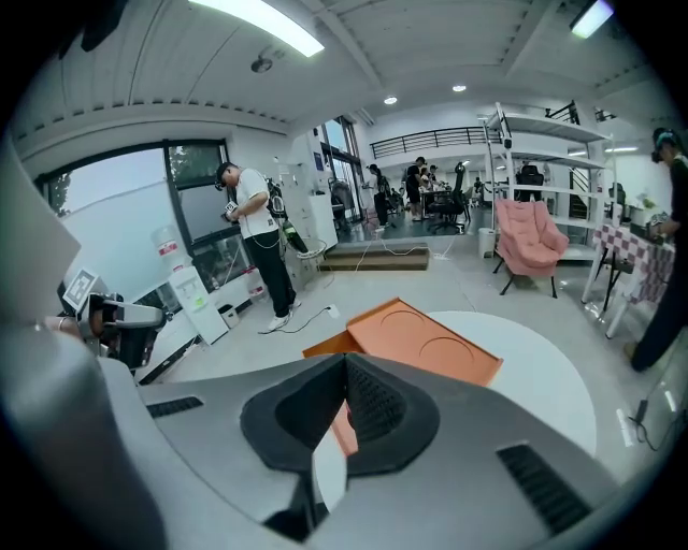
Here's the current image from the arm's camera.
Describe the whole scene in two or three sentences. This is a wide fisheye view of a bright indoor workspace with a pale floor and ceiling lights. Gripper jaws fill the foreground, and several people are standing or working around the room. Windows line the left side, and a railing runs along an upper level at the back.
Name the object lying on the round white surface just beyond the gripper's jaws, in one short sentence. It is an open orange box.
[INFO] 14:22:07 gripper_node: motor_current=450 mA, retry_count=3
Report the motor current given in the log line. 450 mA
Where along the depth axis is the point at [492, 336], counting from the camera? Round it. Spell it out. twenty-eight centimetres
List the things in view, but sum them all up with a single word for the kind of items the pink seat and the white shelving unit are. Furniture
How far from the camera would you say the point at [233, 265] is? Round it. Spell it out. two hundred twenty-six centimetres
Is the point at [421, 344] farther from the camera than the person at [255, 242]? no
